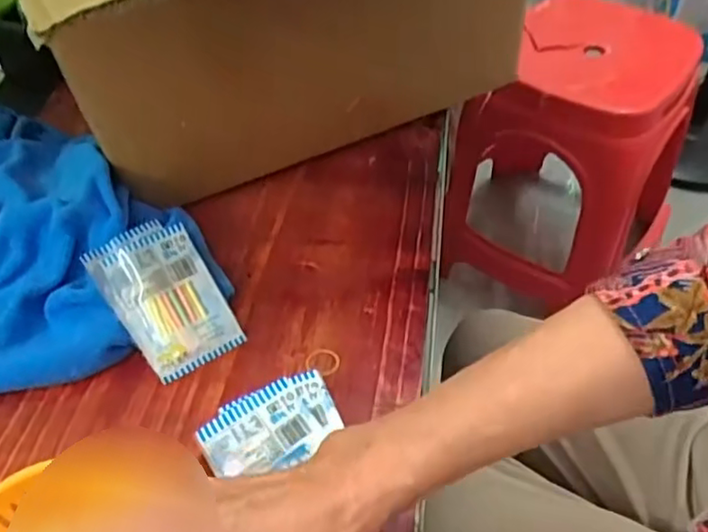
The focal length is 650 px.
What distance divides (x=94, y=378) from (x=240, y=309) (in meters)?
0.12

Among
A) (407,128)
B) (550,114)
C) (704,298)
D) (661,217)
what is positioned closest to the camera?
(704,298)

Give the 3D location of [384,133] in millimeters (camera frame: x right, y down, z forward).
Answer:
(28, -125, 608)

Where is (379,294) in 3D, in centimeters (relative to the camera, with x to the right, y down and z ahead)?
(2.0, 2.2, 50.3)

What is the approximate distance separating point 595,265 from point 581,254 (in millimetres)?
31

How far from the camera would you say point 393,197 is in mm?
565

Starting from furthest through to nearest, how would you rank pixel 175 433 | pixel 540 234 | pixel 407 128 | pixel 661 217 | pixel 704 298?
pixel 540 234
pixel 661 217
pixel 407 128
pixel 175 433
pixel 704 298

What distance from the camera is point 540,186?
1.40 m

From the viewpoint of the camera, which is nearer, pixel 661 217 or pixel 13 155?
pixel 13 155

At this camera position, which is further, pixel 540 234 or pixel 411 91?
pixel 540 234

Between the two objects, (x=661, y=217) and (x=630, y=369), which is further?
(x=661, y=217)

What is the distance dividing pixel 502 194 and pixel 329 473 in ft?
4.08

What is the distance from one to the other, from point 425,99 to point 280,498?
408 millimetres

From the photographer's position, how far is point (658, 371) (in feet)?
0.95

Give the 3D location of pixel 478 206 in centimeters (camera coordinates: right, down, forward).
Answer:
(27.8, -13.3, 144.2)

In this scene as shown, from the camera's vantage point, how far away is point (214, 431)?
41.2cm

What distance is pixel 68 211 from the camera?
0.48 meters

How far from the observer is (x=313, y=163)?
1.968 feet

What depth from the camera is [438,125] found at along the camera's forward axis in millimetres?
623

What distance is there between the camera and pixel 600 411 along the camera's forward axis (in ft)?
0.99

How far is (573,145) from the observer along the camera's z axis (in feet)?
3.11

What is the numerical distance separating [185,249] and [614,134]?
2.203 feet

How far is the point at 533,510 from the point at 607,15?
0.80 meters
